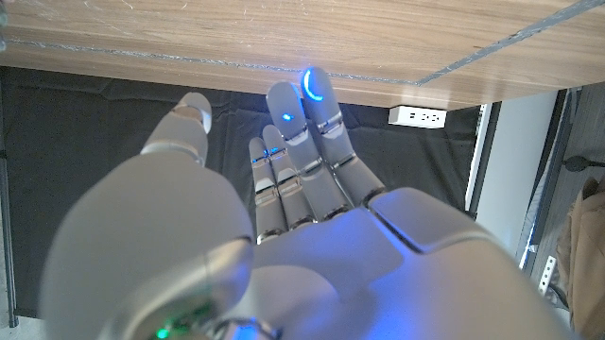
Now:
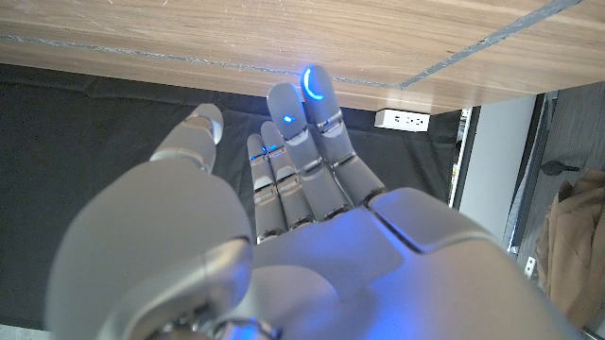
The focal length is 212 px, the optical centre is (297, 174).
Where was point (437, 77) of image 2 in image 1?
[458, 73]
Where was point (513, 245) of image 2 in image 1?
[532, 243]
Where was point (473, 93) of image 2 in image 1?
[495, 89]
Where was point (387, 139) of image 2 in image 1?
[401, 136]
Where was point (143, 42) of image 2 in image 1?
[159, 44]
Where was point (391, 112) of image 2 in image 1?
[406, 109]
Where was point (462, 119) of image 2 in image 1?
[479, 115]
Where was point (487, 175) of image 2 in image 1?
[504, 171]
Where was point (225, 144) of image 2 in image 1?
[236, 147]
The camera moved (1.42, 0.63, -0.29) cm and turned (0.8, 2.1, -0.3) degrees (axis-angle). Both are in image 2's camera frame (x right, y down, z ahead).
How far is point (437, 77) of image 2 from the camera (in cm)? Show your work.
Match in image 1: (458, 73)
Lens distortion: small, but non-square pixels can throw off triangulation
Depth ≈ 34.5 cm
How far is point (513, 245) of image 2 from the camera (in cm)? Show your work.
Match in image 1: (532, 243)
Lens distortion: small, but non-square pixels can throw off triangulation
Depth ≈ 137.6 cm
